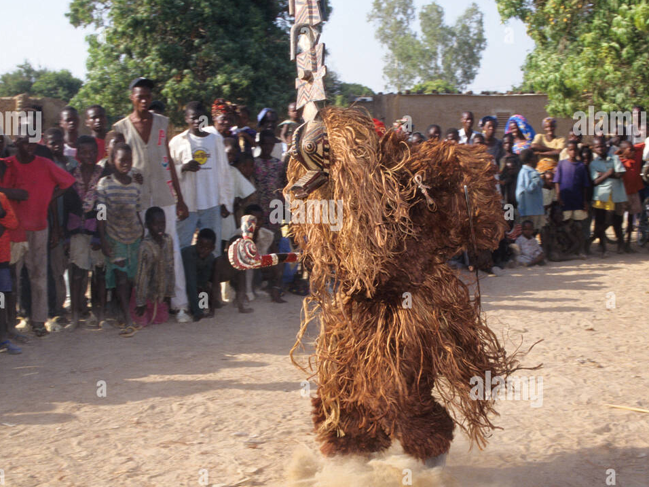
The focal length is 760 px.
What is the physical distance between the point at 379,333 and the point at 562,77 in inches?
462

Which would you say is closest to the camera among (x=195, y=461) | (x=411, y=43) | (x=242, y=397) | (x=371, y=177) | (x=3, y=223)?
(x=371, y=177)

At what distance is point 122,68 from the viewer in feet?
57.5

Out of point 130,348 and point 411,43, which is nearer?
point 130,348

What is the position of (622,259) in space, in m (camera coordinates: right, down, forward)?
(4.21, 0.22, 10.83)

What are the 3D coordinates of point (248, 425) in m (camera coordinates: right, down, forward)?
(-0.50, 1.19, 4.98)

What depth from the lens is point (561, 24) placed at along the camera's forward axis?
15.2 m

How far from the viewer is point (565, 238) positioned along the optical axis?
10.7 m

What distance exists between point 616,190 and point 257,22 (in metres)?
9.61

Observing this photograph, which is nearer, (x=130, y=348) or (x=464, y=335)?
(x=464, y=335)

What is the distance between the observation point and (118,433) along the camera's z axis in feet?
15.7

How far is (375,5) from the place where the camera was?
56788 millimetres

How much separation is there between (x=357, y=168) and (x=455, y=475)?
1866mm

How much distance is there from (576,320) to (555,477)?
145 inches

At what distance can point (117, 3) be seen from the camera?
54.7 ft

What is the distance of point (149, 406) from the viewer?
17.4 ft

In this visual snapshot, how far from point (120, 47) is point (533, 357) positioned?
1368 cm

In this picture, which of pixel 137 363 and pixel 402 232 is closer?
pixel 402 232

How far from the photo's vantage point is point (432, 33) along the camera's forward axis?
56.7 metres

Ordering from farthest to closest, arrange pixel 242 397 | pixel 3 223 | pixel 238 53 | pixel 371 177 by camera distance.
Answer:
pixel 238 53
pixel 3 223
pixel 242 397
pixel 371 177

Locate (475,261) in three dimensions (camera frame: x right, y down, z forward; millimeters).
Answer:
(836, 102, 4232)

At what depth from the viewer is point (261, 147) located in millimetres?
9126

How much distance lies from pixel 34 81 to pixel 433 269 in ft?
99.0
